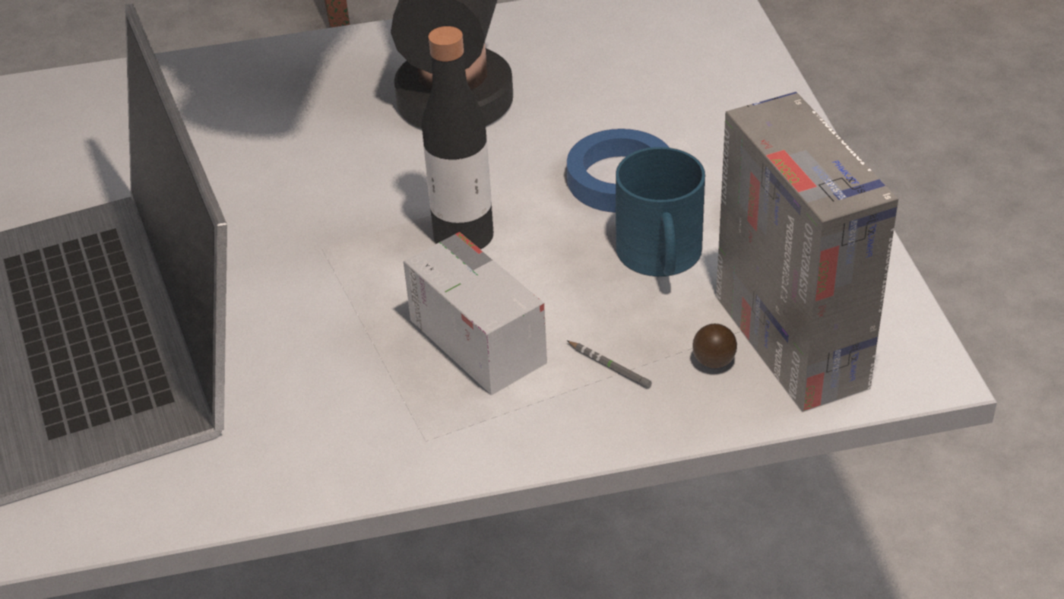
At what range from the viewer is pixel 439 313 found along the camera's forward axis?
1409 millimetres

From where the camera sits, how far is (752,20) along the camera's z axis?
182.9cm

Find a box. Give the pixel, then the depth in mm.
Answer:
(476, 312), 1367 mm

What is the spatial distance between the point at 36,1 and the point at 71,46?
20.1cm

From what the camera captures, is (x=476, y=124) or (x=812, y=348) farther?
(x=476, y=124)

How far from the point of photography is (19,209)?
1623 mm

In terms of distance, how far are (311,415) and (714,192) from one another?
480mm

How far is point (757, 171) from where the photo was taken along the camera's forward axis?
1310mm

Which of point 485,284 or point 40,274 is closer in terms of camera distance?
point 485,284

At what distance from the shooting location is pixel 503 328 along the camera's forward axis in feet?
4.454

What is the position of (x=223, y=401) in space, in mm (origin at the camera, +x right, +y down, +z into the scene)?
(-264, 87, 1348)

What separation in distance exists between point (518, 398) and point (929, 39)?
179.5 cm

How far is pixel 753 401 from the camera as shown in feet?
4.524

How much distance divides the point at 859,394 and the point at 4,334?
78.2cm

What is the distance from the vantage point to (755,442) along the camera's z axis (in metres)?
1.344

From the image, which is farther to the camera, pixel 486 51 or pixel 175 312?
pixel 486 51

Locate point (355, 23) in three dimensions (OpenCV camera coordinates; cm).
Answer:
(-34.1, -53.3, 304.5)

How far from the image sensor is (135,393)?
1399 mm
